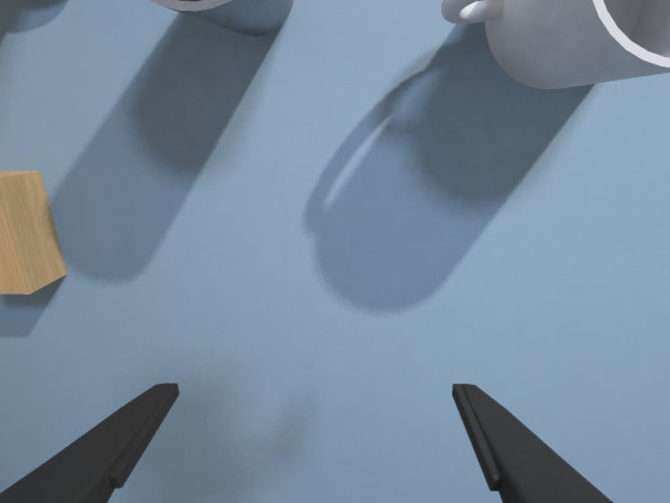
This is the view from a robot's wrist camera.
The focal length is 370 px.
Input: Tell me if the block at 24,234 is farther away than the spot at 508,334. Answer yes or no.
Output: No
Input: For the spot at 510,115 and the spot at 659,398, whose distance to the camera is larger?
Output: spot at 659,398
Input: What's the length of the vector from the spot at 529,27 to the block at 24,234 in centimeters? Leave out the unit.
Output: 32.0
